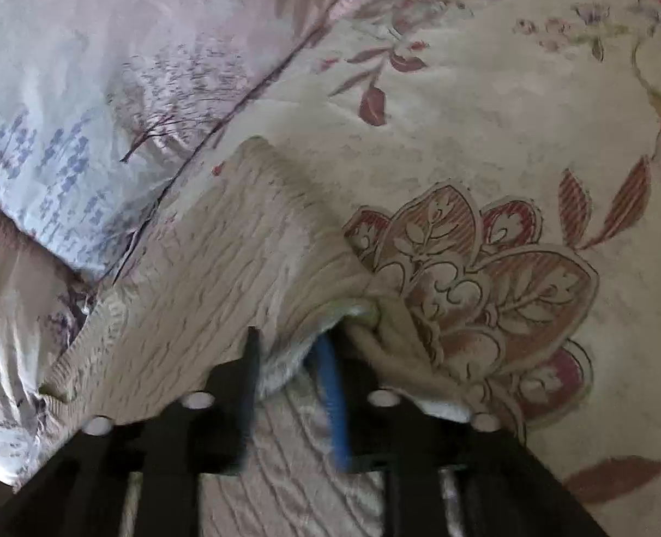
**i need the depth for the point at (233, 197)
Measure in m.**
0.192 m, roughly.

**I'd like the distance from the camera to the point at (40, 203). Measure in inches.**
About 9.1 in.

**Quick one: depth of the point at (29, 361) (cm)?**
The point at (29, 361) sits about 25.8 cm away.

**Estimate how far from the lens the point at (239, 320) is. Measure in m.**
The camera is 0.159 m from the point at (239, 320).

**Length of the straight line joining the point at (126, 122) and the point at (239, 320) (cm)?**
The distance is about 21.0 cm.

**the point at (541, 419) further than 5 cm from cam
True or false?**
True

